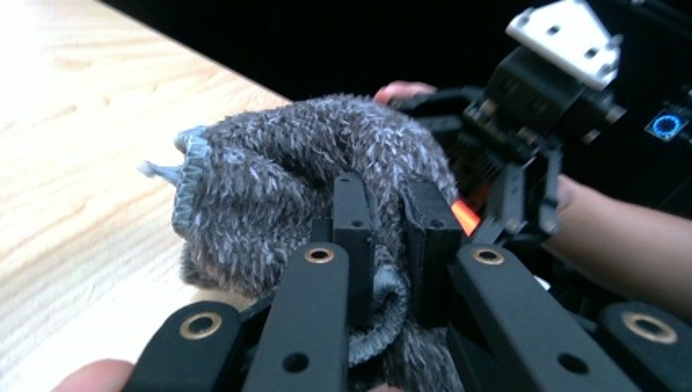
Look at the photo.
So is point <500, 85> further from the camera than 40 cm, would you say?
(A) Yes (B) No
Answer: B
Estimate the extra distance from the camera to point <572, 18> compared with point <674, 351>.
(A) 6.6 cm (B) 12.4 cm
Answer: B
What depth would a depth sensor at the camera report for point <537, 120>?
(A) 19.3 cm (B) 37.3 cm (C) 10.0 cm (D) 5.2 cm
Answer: A
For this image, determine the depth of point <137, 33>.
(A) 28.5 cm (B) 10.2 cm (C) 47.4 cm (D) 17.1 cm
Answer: C
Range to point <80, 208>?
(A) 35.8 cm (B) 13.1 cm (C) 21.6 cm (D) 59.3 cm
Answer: C
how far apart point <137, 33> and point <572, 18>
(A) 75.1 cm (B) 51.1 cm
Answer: B
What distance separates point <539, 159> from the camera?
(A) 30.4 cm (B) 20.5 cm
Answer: B
